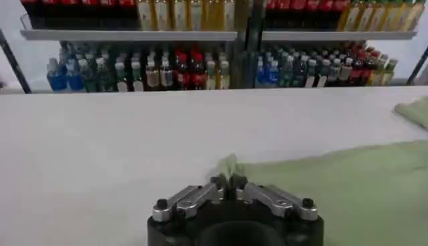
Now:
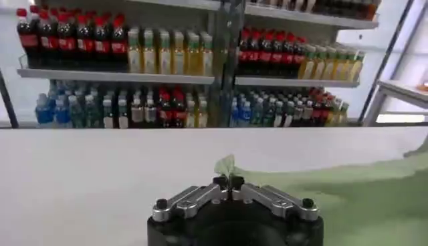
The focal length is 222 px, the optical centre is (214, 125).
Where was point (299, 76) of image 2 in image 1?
[340, 27]
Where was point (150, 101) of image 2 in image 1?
[165, 64]
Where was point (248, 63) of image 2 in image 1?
[278, 13]
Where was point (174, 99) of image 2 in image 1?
[192, 61]
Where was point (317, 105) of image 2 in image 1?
[357, 64]
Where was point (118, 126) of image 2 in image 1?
[133, 90]
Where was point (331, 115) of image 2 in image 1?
[373, 76]
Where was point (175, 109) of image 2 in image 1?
[193, 71]
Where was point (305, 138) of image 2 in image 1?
[363, 100]
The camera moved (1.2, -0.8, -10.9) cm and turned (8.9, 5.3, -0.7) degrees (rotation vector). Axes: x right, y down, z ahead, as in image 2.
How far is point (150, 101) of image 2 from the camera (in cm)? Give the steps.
Match in image 1: (165, 64)
Lens distortion: small
Without the rotation = (165, 64) rotated by (-8.9, -5.3, 0.7) degrees = (145, 98)
Disparity in x = 145 - 150 = -5 px, too small to triangulate
Depth by eye ~ 117.8 cm
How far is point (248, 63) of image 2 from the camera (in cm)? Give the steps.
Match in image 1: (278, 13)
Lens distortion: small
Without the rotation = (278, 13) rotated by (-8.9, -5.3, 0.7) degrees = (254, 56)
Disparity in y = 56 - 63 = -7 px, too small to triangulate
Depth by eye ~ 123.0 cm
